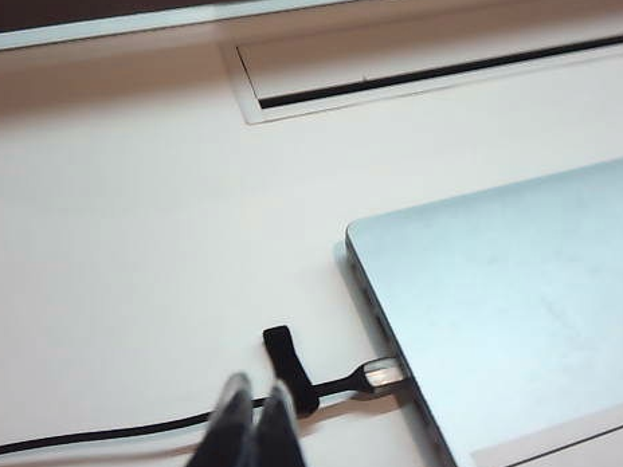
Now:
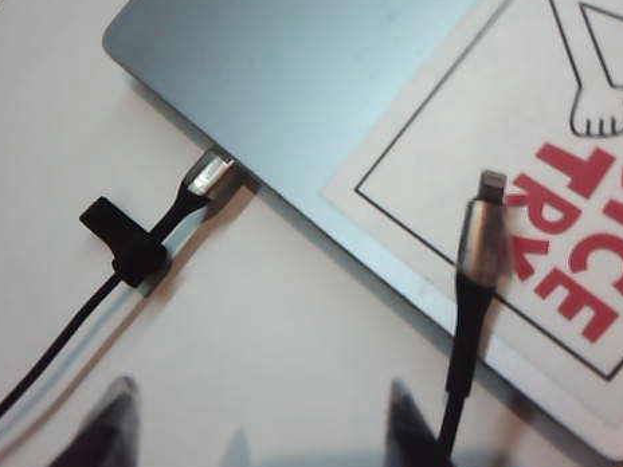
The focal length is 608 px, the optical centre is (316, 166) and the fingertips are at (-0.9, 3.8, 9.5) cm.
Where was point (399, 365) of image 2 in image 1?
out of view
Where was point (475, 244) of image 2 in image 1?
out of view
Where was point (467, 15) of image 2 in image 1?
[617, 407]
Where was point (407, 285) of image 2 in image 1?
out of view
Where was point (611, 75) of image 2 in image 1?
out of view
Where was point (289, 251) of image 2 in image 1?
out of view
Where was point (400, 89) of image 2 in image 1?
[554, 424]
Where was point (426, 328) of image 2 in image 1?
out of view
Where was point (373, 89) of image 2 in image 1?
[536, 409]
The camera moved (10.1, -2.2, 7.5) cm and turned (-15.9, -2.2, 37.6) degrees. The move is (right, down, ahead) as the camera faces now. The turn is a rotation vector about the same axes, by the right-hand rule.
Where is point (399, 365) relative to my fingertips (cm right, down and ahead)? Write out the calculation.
Match in image 1: out of view, so can't triangulate
Estimated depth ≈ 16.4 cm
Right of the camera = (x - centre x) * depth / focal length = (399 - 316) * 16.4 / 608 = 2.2 cm
Down from the camera = (y - centre y) * depth / focal length = (365 - 166) * 16.4 / 608 = 5.4 cm
From the fingertips = (right, down, depth) - fingertips = (2.2, 5.4, 16.4) - (-0.9, 3.8, 9.5) = (3.1, 1.6, 6.9) cm
Between the fingers? no
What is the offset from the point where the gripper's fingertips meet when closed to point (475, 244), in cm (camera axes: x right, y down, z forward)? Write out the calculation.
Match in image 1: out of view, so can't triangulate
Estimated depth ≈ 13.6 cm
Right of the camera = (x - centre x) * depth / focal length = (475 - 316) * 13.6 / 608 = 3.6 cm
Down from the camera = (y - centre y) * depth / focal length = (244 - 166) * 13.6 / 608 = 1.7 cm
From the fingertips = (right, down, depth) - fingertips = (3.6, 1.7, 13.6) - (-0.9, 3.8, 9.5) = (4.5, -2.1, 4.1) cm
Between the fingers? no
